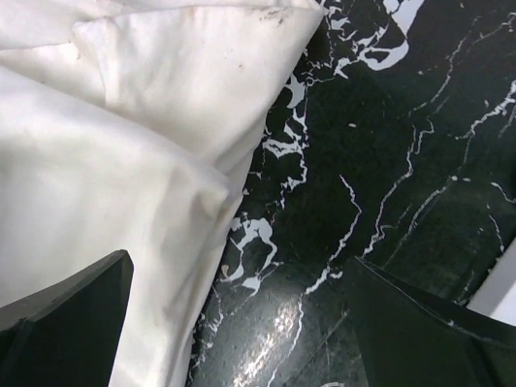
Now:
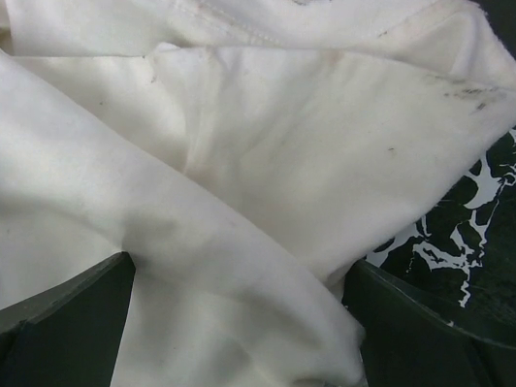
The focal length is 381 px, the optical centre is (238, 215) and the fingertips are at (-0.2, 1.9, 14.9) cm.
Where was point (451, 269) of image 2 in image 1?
[290, 153]
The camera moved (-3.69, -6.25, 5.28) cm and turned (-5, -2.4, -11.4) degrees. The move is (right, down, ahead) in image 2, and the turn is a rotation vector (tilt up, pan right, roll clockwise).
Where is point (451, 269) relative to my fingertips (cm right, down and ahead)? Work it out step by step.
Same point in image 1: (290, 153)
Lens distortion: small
Without the rotation = (290, 153) rotated by (5, 2.4, 11.4) degrees = (322, 131)
Parallax in y = 131 - 269 = -138 px
Pixels from centre = 131 - 215 = -84 px
Depth = (focal length * move down - pixels from centre * move ahead) / parallax = (381 * (-6.25) - (-84) * 5.28) / (-138) = (-2381.25 - (-443.52)) / (-138) = -1937.73 / (-138) = 14.0 cm
Right of the camera = (x - centre x) * depth / focal length = (451 - 238) * 14.0 / 381 = 7.8 cm
Down from the camera = (y - centre y) * depth / focal length = (269 - 215) * 14.0 / 381 = 2.0 cm
From the fingertips = (right, down, depth) - fingertips = (7.8, 2.0, 14.0) - (-0.2, 1.9, 14.9) = (8.0, 0.1, -0.9) cm
Would closing now pinch that exact spot? no
